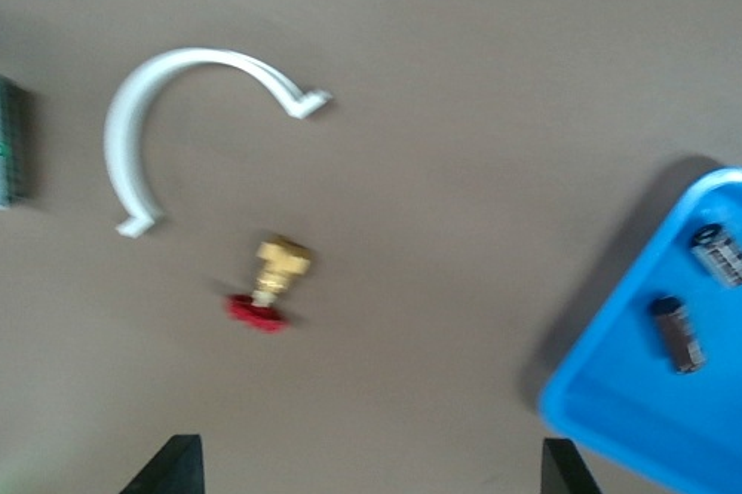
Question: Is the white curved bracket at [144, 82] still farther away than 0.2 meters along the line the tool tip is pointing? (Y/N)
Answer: Y

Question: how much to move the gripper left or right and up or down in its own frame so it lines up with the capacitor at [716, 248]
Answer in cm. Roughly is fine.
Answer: 25 centimeters right, 4 centimeters up

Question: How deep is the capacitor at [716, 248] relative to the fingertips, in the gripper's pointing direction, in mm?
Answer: 284 millimeters

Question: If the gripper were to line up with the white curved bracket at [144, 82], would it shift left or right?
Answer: left

